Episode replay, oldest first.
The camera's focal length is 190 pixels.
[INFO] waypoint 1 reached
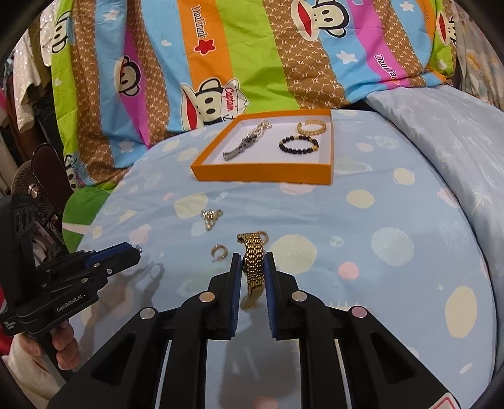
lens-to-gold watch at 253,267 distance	12 cm.
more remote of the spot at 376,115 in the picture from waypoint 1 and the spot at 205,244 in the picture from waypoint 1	The spot at 376,115 in the picture from waypoint 1.
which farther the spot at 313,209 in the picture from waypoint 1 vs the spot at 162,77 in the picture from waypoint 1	The spot at 162,77 in the picture from waypoint 1.
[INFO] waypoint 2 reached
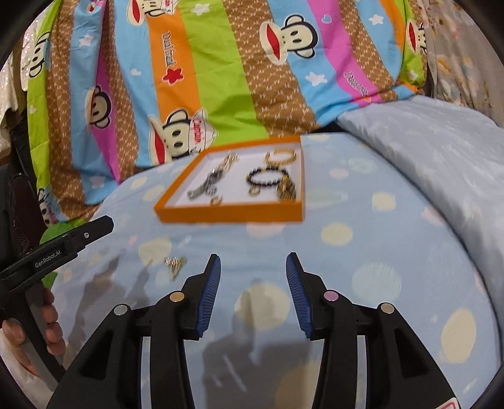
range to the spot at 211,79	47 cm.
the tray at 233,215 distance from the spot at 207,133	38 cm.
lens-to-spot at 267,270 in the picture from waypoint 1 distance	10 cm.
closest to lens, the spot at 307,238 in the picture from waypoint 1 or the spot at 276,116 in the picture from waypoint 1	The spot at 307,238 in the picture from waypoint 1.
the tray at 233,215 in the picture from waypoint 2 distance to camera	23 cm.
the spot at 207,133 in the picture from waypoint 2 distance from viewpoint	51 cm.
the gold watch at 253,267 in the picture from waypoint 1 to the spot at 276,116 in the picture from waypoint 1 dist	36 cm.
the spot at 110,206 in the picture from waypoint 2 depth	38 cm.
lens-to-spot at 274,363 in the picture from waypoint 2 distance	11 cm.
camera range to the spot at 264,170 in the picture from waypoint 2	32 cm.
